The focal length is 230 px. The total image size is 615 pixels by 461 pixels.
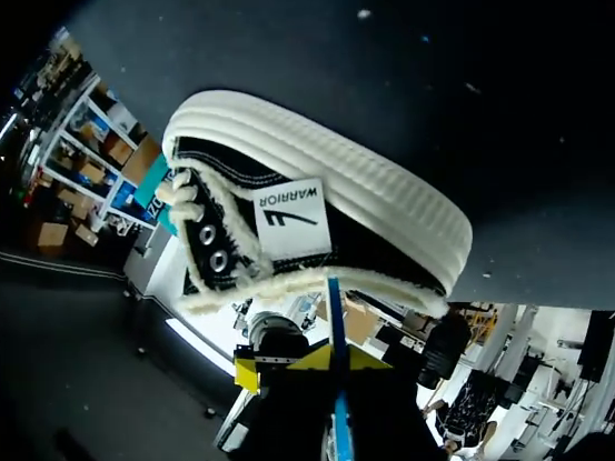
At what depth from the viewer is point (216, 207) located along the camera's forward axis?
0.418 ft

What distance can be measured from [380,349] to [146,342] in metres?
3.786

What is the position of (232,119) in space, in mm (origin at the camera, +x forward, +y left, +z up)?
(122, 45, 66)

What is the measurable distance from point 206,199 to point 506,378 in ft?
6.865

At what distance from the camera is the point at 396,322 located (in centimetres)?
131.4

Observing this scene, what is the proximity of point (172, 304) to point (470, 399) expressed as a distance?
421.5cm

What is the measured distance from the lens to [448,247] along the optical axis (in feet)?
0.325

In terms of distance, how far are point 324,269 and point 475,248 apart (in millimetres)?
95

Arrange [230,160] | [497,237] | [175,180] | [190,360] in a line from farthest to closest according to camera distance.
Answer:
[190,360] → [175,180] → [230,160] → [497,237]

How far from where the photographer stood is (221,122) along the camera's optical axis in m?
0.123

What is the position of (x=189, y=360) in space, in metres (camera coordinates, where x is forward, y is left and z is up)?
(2.942, 1.950, -1.964)

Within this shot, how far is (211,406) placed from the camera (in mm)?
2683

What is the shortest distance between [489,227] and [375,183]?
0.064 m

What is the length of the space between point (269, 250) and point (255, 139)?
6.1 cm

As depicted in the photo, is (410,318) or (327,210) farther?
(410,318)

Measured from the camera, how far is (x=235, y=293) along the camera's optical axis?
107 millimetres

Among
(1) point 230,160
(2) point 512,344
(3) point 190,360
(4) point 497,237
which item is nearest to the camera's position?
(4) point 497,237

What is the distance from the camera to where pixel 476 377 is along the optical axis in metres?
1.125

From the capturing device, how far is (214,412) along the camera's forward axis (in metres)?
2.639

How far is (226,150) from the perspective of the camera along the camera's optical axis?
0.415 ft

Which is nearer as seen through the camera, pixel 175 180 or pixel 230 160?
pixel 230 160

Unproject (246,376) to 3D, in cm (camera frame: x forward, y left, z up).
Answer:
(17.3, 5.9, -12.6)
